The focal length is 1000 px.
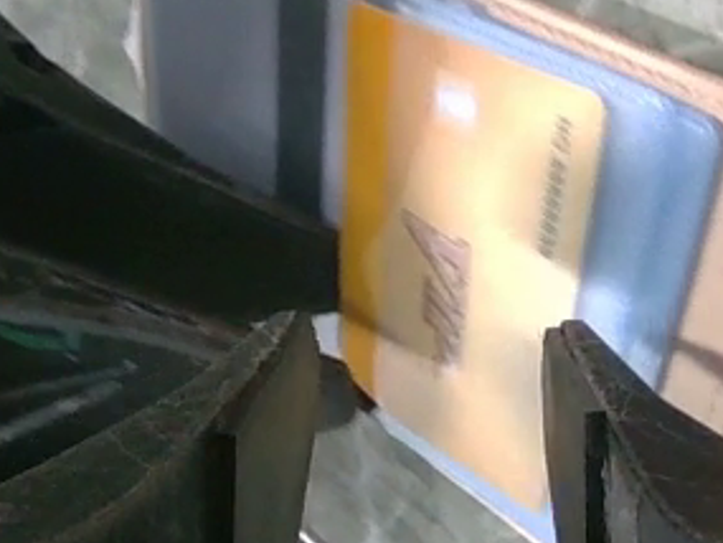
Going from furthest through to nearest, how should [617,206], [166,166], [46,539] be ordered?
[166,166]
[617,206]
[46,539]

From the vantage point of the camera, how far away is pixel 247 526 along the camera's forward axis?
102 millimetres

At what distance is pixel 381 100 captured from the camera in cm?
18.1

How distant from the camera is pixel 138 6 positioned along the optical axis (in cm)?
24.8

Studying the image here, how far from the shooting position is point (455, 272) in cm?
18.3

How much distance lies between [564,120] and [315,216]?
69 millimetres

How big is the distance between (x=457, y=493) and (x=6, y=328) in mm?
105

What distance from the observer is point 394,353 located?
205 mm

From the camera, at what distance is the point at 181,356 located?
0.17 meters

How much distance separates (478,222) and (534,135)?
0.85 inches

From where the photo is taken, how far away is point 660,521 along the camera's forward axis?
0.226ft

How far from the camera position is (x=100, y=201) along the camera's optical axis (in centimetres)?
20.0

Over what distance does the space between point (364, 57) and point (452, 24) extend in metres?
0.02

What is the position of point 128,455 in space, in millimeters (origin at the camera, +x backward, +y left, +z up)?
(-95, 21, -17)

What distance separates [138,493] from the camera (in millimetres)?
84

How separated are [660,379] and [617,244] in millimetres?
23

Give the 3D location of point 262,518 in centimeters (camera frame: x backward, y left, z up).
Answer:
(-10.9, 1.0, -2.6)

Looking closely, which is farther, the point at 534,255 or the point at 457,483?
the point at 457,483

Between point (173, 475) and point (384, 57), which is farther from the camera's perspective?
point (384, 57)

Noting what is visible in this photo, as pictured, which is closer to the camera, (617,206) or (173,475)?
(173,475)

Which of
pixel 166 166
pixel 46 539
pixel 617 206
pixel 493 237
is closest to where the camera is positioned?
pixel 46 539

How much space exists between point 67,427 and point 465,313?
72mm

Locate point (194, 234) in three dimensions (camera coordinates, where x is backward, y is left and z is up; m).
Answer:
(-0.202, 0.033, 0.008)
